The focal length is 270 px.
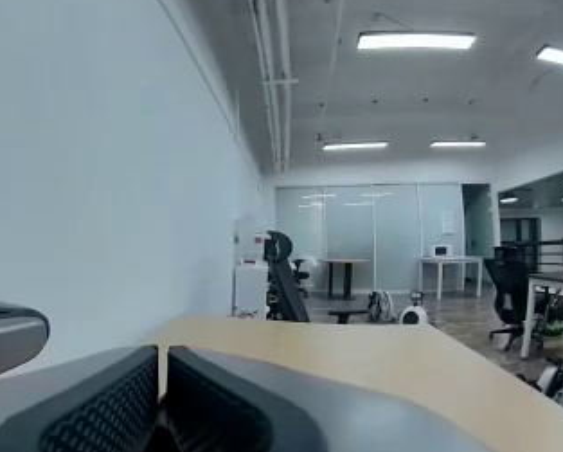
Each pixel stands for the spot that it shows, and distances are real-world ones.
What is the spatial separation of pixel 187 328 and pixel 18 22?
3.423 feet

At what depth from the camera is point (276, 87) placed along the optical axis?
309.3 centimetres

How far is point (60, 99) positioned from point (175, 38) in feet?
3.09

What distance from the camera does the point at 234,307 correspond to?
2.44 metres

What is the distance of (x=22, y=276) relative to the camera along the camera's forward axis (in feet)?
1.10

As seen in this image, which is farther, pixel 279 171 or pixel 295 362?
pixel 279 171

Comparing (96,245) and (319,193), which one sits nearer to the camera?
(96,245)

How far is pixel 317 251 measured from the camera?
5136mm

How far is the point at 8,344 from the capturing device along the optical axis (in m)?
0.09

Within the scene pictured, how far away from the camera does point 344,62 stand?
3.64 metres

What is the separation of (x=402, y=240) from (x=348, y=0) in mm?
3886

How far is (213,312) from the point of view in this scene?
180.0cm

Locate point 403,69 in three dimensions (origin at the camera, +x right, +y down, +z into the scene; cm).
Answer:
(193.8, -218.8, 384.9)

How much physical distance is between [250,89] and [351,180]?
249.1 centimetres

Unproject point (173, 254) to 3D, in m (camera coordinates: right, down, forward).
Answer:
(-0.446, 0.129, 1.092)

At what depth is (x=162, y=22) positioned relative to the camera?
0.95m

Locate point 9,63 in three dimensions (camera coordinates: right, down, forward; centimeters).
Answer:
(-45.6, -30.3, 27.1)

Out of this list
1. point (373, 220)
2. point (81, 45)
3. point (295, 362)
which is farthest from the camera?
point (373, 220)

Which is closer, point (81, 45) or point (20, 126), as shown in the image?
point (20, 126)

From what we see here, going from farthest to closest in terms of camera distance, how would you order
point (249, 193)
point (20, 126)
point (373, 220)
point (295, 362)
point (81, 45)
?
point (373, 220) > point (249, 193) > point (295, 362) > point (81, 45) > point (20, 126)

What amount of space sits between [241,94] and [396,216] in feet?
11.56

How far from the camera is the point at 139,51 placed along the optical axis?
760 millimetres

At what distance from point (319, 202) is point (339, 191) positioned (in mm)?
416
